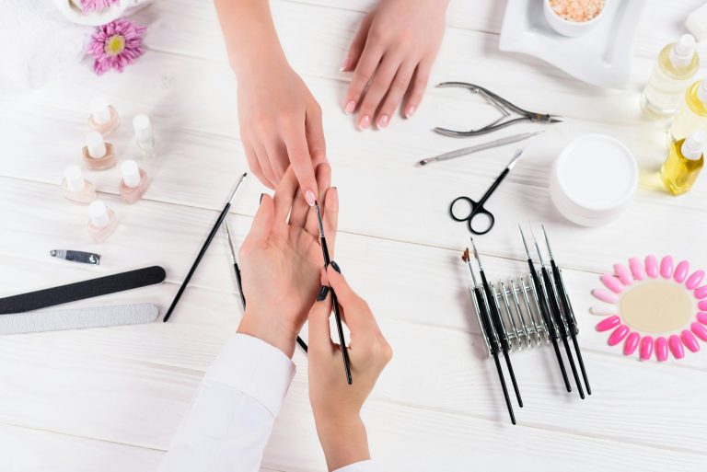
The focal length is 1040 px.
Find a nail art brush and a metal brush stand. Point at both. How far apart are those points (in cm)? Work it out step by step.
Nail art brush: pixel (334, 297), depth ≈ 90.1 cm
Metal brush stand: pixel (519, 314), depth ≈ 95.7 cm
Gap in the image plane ≈ 17.1 cm
Depth gap = 95.7 - 90.1 = 5.6 cm
Straight-line distance = √(gap in the image plane² + depth gap²) = √(17.1² + 5.6²) = 18.0 cm
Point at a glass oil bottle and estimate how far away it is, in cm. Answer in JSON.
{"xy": [670, 78], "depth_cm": 100.0}
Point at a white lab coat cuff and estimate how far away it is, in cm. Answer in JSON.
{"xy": [253, 370], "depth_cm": 89.4}
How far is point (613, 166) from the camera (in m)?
0.988
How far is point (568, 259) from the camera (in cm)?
99.2
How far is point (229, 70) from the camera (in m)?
1.056
